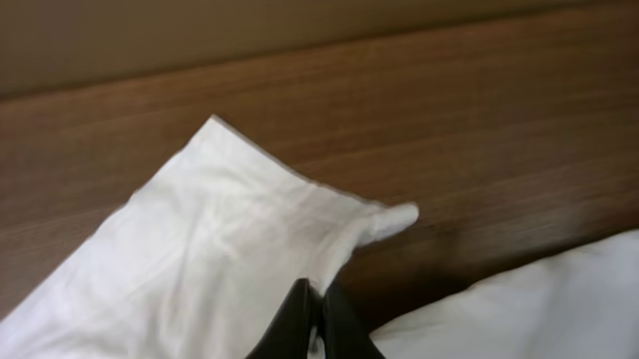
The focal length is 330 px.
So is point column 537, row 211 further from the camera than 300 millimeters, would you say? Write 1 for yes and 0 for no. 0
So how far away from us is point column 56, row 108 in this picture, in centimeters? 22.8 centimeters
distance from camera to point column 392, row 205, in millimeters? 212 millimeters
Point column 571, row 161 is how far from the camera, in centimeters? 23.0 centimeters
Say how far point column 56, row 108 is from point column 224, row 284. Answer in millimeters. 178 millimeters
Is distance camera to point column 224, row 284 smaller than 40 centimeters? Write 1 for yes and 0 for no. 1
